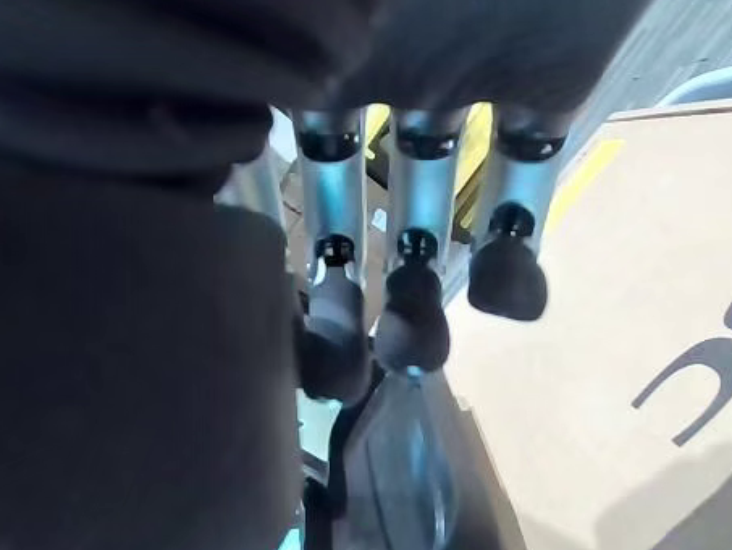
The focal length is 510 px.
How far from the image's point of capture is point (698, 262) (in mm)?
278

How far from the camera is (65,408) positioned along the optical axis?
58 millimetres

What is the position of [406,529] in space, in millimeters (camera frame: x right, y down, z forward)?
(26, 166, 322)

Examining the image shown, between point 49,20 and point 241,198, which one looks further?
point 241,198

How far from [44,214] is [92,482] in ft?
0.106

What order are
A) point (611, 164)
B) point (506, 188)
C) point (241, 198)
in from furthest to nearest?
1. point (611, 164)
2. point (506, 188)
3. point (241, 198)

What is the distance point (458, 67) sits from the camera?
0.084 m

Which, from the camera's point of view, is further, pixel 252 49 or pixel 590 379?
pixel 590 379

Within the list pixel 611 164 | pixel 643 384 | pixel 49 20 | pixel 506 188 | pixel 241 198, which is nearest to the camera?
pixel 49 20

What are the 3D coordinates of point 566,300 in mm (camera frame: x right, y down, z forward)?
(133, 17, 346)

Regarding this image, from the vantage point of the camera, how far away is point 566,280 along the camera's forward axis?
0.360 m

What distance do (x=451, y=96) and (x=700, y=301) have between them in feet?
0.762

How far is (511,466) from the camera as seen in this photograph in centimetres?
28.9

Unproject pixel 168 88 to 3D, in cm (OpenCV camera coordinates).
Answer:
(-2.3, -2.2, 6.1)

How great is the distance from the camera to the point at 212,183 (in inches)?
2.83

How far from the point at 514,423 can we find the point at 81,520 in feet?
0.941

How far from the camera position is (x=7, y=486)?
0.052m

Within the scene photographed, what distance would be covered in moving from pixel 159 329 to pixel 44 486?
0.022 m

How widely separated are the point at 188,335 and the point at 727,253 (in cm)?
28.5

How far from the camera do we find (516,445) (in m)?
0.296

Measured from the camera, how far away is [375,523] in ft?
1.163

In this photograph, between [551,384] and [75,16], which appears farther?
[551,384]
